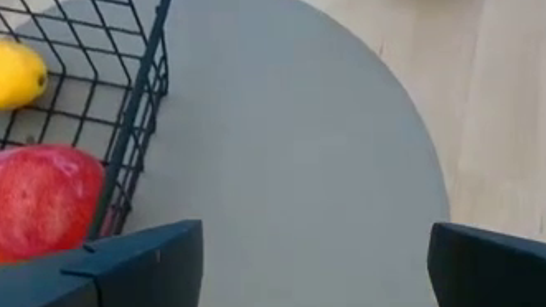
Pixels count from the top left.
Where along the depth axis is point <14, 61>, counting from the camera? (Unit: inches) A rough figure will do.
Depth: 14 inches.
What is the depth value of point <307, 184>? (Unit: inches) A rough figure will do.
I'd say 14 inches.
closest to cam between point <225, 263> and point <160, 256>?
Point <160, 256>, it seems.
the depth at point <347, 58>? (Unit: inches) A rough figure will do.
Estimated at 16 inches.
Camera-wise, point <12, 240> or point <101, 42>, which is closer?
Point <12, 240>, I think.
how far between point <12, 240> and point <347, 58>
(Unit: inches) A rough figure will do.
~10 inches
